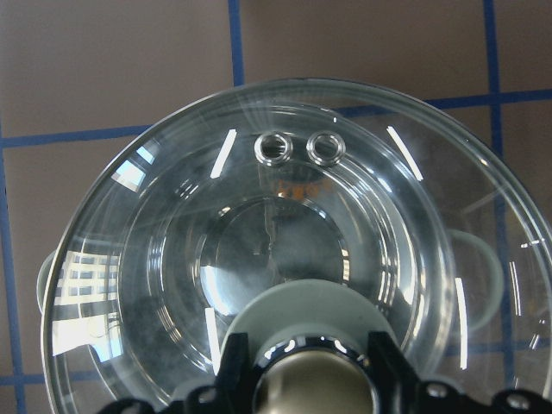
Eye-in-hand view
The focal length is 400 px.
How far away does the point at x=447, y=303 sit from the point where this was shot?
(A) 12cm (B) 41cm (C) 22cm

C

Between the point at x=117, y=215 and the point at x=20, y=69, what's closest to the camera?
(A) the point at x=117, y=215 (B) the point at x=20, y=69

A

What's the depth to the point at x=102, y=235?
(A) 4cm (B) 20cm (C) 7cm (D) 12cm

B

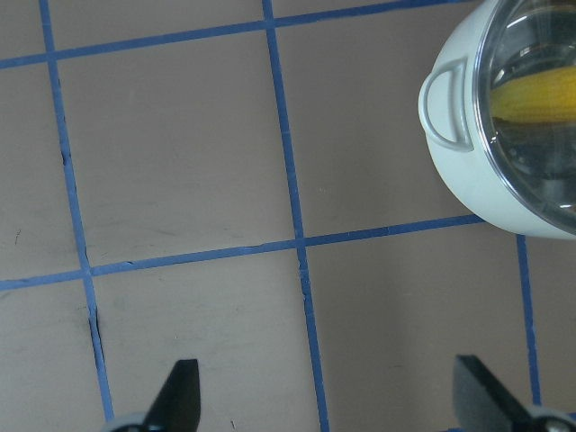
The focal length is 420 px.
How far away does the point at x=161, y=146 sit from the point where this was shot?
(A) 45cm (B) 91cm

A

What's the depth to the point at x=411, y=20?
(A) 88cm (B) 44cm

B

